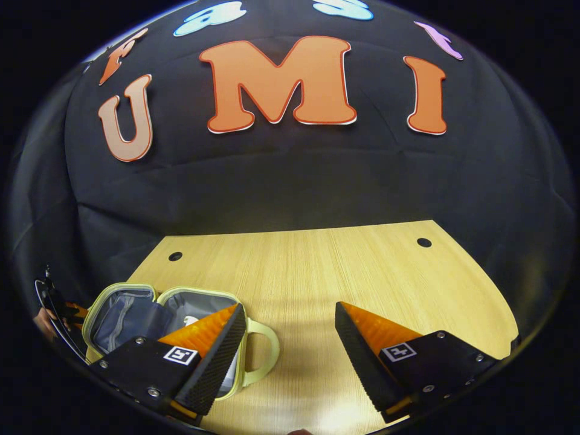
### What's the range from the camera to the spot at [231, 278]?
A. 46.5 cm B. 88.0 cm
A.

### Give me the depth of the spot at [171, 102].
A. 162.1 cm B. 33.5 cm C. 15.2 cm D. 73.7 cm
B.

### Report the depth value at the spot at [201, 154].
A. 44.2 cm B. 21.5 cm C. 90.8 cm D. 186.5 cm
A.

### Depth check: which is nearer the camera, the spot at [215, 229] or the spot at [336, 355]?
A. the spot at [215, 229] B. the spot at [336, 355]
B.

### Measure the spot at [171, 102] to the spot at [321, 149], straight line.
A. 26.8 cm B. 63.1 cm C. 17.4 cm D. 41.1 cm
D.

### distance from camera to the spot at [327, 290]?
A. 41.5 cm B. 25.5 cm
A.

